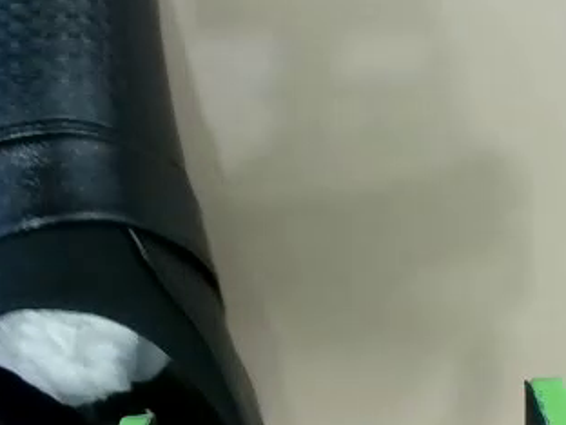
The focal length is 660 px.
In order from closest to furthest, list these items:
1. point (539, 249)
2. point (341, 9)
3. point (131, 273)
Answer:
point (131, 273)
point (341, 9)
point (539, 249)

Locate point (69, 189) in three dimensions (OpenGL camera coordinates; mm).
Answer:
(-46, 5, -137)

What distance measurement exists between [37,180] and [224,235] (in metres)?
0.096

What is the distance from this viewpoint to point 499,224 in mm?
230

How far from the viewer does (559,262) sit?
236 millimetres

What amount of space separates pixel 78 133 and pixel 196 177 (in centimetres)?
7.8

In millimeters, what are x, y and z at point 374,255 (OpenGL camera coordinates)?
(32, -15, -230)

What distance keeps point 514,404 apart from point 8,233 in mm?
206

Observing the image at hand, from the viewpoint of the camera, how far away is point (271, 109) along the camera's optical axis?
0.216 m

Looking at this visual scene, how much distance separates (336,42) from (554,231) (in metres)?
0.107

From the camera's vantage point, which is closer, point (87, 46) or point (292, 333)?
point (87, 46)

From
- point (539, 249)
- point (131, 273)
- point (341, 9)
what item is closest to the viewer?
point (131, 273)

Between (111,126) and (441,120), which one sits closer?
(111,126)

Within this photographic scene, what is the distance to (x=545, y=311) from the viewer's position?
0.240 meters

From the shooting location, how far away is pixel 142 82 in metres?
0.163

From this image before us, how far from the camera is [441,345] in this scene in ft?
0.787

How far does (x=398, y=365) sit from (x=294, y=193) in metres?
0.077

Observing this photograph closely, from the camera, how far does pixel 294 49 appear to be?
212mm

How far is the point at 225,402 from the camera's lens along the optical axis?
5.67 inches

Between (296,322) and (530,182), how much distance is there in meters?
0.099

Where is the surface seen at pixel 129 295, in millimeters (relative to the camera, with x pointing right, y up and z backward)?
(-31, -17, -130)

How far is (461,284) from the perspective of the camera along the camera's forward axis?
0.235 meters
